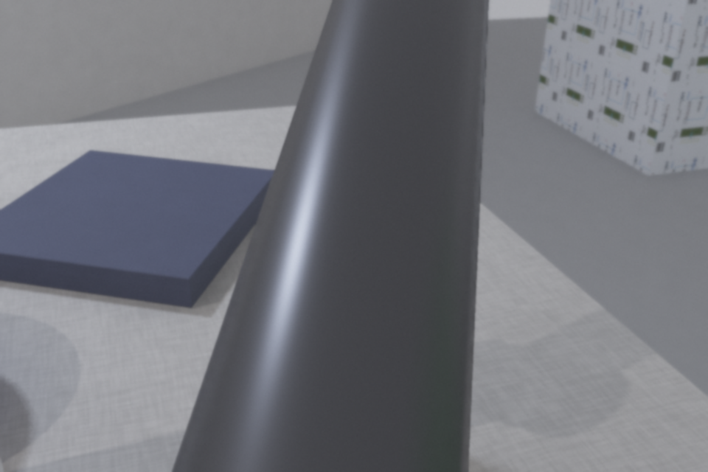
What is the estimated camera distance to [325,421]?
11.1 cm

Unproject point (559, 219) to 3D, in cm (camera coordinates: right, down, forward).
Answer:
(65.6, -5.3, 243.7)

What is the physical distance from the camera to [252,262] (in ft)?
0.479

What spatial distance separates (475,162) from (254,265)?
59mm

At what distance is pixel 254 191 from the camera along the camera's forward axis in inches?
27.73

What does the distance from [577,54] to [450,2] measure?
308.7cm

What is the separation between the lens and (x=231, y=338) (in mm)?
132

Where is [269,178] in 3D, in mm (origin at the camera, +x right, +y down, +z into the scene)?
(-81, -55, 732)

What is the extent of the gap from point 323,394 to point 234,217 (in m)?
0.549

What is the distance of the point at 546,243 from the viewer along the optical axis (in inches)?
89.89

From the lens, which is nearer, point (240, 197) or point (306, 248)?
point (306, 248)

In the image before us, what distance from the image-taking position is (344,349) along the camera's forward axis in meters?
0.120

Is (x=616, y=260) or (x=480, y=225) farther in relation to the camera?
(x=616, y=260)

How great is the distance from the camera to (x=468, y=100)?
0.607 ft

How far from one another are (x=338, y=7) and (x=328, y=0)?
14.182ft

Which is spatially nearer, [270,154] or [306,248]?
[306,248]

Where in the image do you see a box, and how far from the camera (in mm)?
(131,226), 633 mm

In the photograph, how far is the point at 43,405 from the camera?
47.0 cm
